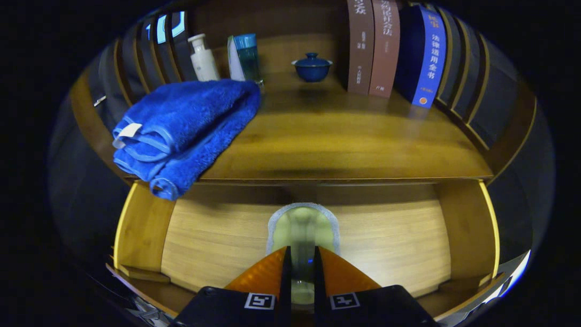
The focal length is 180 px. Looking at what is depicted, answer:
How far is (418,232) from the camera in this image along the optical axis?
0.606 ft

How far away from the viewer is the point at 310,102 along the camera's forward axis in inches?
9.46

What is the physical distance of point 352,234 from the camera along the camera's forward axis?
20.3 centimetres

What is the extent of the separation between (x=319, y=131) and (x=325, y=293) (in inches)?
6.64

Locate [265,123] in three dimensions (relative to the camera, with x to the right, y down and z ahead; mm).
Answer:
(-31, -57, 210)

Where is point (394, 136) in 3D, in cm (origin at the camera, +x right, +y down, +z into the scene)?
(11.6, -3.8, 17.1)

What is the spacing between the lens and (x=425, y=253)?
0.159 metres

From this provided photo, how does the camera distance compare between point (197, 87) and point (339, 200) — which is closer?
point (197, 87)

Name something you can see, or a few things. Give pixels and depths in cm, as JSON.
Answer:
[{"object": "countertop", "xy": [342, 146], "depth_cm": 16.7}, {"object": "folded blue towel", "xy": [184, 127], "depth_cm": 13.0}, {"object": "drawer floor", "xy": [214, 242], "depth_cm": 21.6}, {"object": "lidded blue bowl", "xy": [312, 67], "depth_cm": 25.5}]

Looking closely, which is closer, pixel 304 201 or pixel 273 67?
pixel 304 201

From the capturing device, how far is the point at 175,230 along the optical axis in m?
0.233

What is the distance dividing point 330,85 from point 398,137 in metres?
0.178

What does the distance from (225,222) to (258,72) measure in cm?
30.2

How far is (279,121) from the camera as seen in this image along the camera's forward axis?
0.690 ft

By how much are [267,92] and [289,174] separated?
21.1 cm

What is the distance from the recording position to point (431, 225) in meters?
0.185

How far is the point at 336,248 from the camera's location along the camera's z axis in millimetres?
142

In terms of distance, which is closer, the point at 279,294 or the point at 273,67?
the point at 279,294
